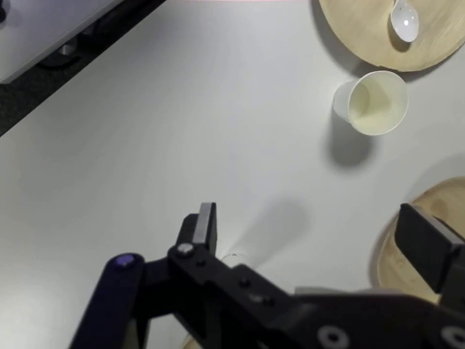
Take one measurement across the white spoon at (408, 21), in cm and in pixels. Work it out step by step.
True span ≈ 3.9 cm
Edges: (390, 21), (418, 21)
Span in pixels = 418 - 390 = 28 px
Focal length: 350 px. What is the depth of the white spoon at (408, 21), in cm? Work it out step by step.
Depth = focal length * true span / span in pixels = 350 * 3.9 / 28 = 48.8 cm
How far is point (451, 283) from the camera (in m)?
0.097
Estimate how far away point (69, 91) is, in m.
0.469
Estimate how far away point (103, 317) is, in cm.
8.4
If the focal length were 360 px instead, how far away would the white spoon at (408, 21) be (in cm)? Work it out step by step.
Depth = focal length * true span / span in pixels = 360 * 3.9 / 28 = 50.1 cm
